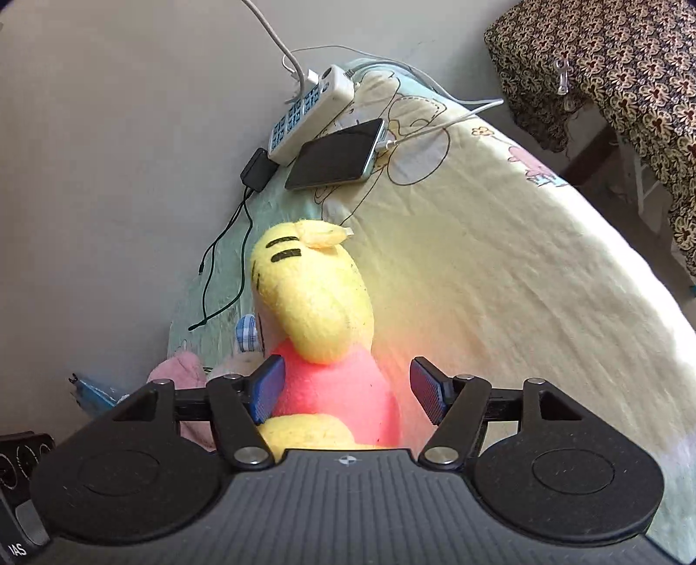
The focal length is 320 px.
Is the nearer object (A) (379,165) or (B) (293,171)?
(A) (379,165)

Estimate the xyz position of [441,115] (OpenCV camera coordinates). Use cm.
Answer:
(7.9, -14.4, 24.7)

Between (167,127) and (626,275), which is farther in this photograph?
(167,127)

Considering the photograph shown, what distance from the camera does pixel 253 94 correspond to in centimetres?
45.7

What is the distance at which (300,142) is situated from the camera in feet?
1.404

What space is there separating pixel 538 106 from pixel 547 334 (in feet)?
1.951

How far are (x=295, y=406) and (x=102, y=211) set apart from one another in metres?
0.638

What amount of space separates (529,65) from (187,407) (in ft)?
1.914

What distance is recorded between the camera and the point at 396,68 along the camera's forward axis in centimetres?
37.5

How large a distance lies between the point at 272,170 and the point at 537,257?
0.450 metres

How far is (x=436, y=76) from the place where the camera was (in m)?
0.494

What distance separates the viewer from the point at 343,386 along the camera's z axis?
125 mm

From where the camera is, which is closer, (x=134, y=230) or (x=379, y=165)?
(x=379, y=165)

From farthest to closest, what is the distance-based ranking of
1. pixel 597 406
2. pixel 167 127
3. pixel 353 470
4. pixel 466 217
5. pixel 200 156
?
pixel 200 156, pixel 167 127, pixel 466 217, pixel 597 406, pixel 353 470

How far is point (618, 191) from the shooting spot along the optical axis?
0.700 metres

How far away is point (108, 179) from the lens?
465mm

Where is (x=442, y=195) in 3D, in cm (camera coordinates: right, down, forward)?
(6.6, -6.2, 22.1)

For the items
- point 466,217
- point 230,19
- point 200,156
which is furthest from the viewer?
point 200,156

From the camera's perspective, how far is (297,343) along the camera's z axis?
4.93 inches

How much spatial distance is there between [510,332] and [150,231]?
2.170 ft

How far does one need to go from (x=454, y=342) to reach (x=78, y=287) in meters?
0.840

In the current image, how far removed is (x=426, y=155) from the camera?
24.6 cm

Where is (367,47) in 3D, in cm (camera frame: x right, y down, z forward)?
(2.9, -39.0, 43.5)
